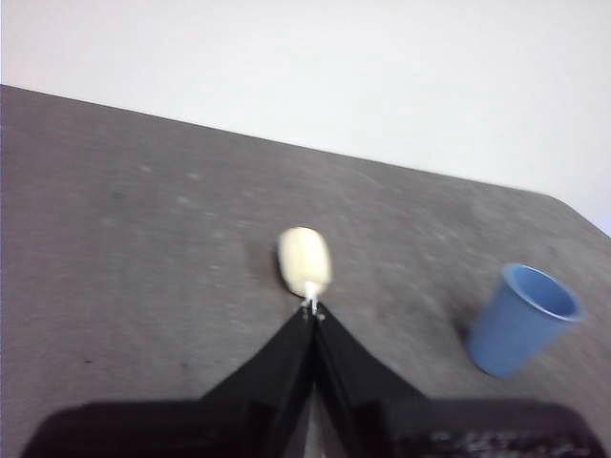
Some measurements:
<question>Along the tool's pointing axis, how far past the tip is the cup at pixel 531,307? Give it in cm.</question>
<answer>25.0</answer>
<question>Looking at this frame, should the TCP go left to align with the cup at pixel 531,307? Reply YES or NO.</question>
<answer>NO</answer>
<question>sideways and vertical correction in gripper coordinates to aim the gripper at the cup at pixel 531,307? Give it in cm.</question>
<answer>right: 20.9; down: 14.4</answer>
